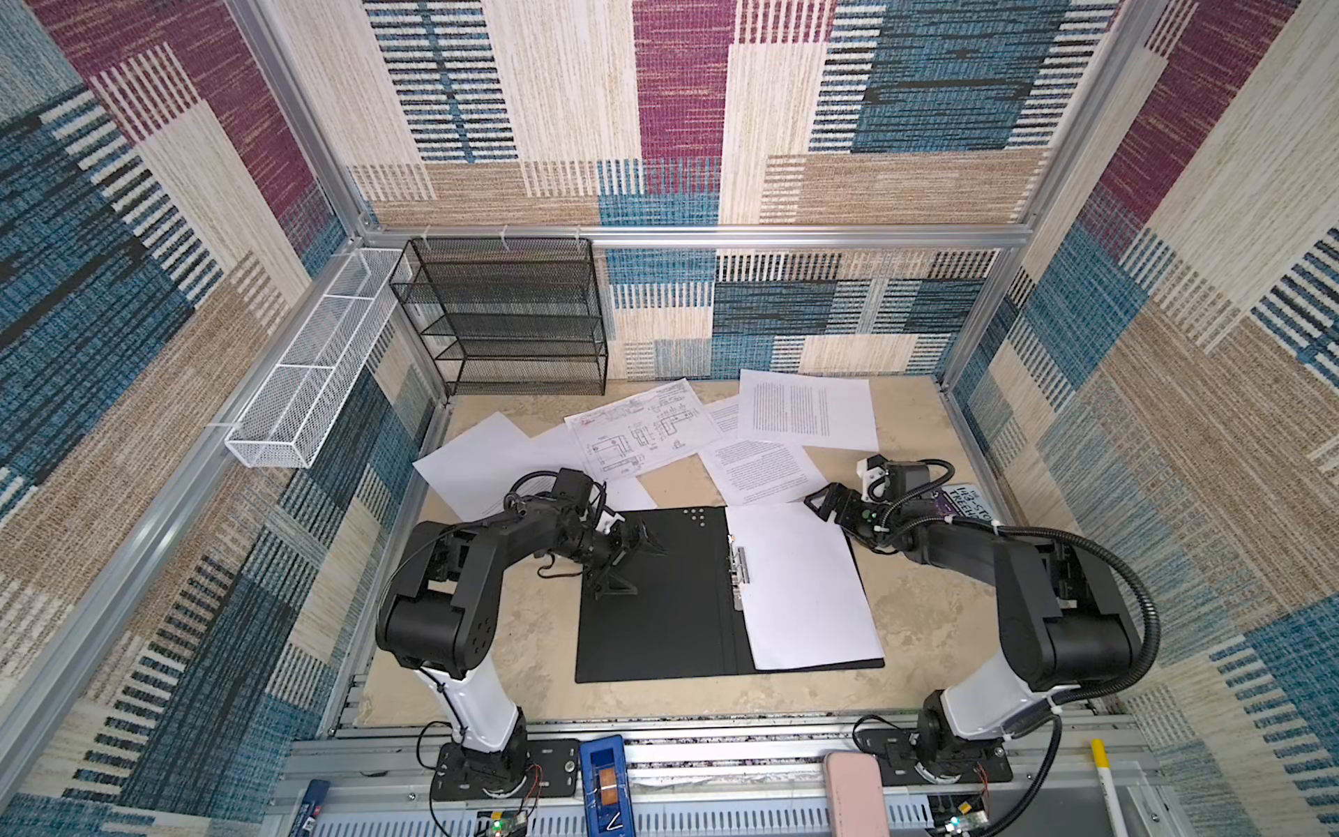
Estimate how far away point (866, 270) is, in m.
1.060
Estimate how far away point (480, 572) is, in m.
0.499
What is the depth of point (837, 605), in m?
0.896
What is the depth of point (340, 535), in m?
0.888
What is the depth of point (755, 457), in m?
1.102
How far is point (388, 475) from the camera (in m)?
1.048
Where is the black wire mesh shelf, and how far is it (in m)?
(497, 316), 1.128 m
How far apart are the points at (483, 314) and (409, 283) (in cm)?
19.4
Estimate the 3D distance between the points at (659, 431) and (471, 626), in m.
0.701
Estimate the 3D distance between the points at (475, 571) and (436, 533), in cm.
6.0
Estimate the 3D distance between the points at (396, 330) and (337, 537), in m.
0.438
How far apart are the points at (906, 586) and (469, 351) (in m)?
0.995
